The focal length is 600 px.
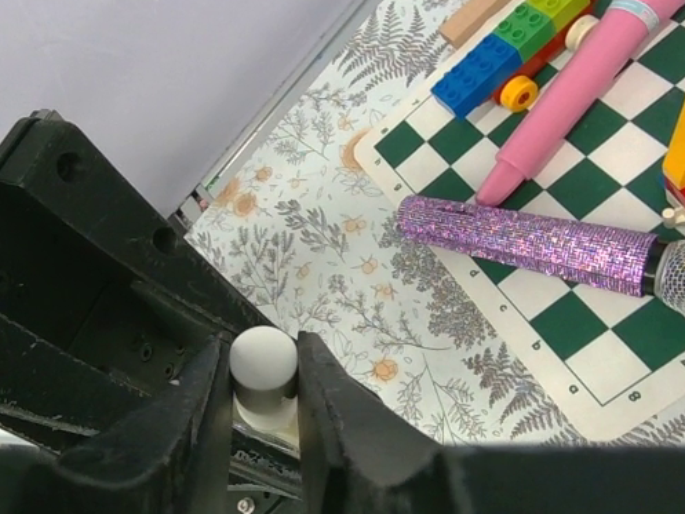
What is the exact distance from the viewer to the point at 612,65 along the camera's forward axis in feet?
1.512

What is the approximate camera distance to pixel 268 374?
0.129 meters

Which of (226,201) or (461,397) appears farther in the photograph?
(226,201)

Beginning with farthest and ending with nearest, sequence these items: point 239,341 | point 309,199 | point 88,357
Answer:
point 309,199
point 88,357
point 239,341

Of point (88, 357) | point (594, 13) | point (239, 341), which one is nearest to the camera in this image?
point (239, 341)

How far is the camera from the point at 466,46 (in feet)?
1.842

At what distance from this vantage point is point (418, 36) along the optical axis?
1.958 ft

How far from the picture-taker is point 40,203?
0.136 metres

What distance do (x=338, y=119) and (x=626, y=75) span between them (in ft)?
0.833

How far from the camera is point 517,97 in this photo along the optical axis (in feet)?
1.620

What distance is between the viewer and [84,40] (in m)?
0.570

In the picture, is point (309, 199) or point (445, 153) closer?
point (445, 153)

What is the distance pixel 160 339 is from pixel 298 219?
407 mm

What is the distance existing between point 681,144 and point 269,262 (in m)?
0.355

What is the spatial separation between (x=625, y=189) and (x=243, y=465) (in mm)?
383

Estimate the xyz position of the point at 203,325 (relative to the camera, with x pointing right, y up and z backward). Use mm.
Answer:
(-39, -19, -162)

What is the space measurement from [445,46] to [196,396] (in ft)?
1.772

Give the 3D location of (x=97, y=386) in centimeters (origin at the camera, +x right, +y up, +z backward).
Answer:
(-6.1, -3.2, -14.1)

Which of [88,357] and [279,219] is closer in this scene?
[88,357]

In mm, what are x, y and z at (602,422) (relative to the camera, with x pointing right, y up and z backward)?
(165, -106, -401)

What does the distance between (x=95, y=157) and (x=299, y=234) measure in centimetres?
43.4

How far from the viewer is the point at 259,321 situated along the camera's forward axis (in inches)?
6.64

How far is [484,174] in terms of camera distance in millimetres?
506
